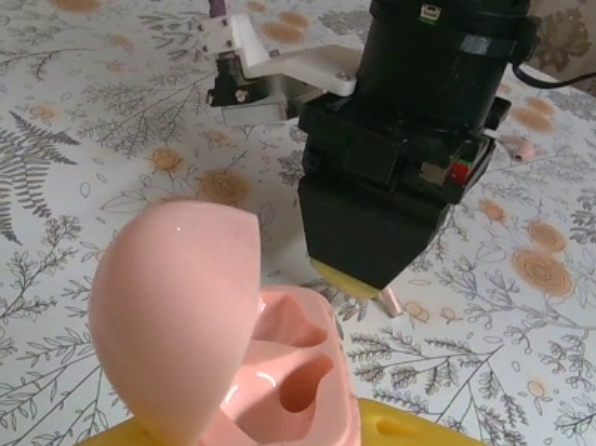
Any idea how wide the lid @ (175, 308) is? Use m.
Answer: about 0.020 meters
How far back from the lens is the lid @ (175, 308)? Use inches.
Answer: about 2.4 inches
